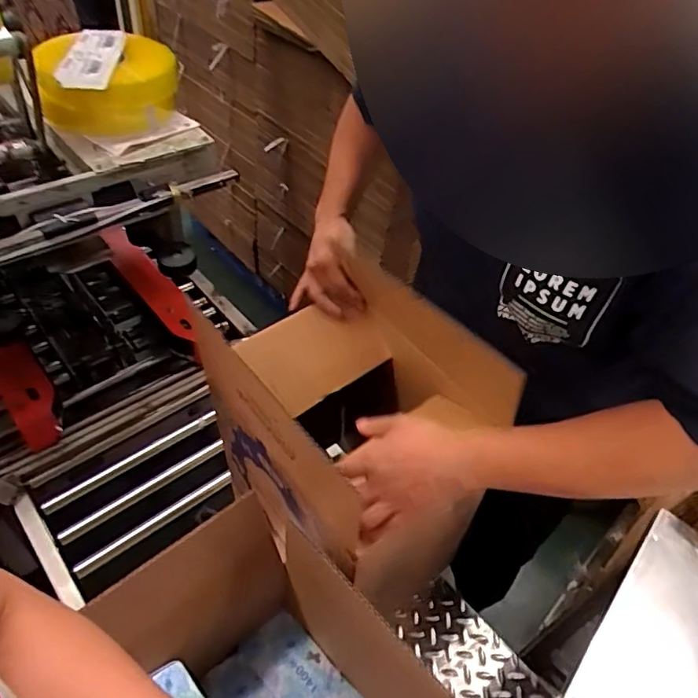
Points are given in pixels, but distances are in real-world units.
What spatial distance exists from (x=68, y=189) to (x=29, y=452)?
0.53m

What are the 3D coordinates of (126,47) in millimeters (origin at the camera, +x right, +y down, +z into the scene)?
(-479, -650, 1192)

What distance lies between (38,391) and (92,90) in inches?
23.46

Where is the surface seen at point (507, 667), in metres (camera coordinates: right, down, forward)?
(0.275, 0.553, 0.959)

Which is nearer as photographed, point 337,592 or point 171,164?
point 337,592

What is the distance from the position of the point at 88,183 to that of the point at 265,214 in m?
0.94

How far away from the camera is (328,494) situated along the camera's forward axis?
60.7 cm

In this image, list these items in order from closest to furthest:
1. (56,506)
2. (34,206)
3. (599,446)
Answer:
(599,446)
(34,206)
(56,506)

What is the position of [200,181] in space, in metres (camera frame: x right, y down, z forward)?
(-0.298, -0.334, 1.107)

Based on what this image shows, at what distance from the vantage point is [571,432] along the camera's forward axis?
528 millimetres

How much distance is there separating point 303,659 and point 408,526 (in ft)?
1.00

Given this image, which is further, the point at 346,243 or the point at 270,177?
the point at 270,177

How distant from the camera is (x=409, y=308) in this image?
77.9cm

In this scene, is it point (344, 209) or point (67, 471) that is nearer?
point (344, 209)

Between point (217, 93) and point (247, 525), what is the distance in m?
1.53

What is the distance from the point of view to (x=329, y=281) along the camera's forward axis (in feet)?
2.75

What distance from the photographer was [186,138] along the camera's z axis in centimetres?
115.6

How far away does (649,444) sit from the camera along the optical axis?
0.50 metres

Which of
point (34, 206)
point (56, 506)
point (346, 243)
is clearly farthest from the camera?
point (56, 506)

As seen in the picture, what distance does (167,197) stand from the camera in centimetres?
106.0

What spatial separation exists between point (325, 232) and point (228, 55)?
114.1 cm

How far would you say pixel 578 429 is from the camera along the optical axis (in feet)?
1.73

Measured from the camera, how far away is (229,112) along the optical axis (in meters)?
1.79
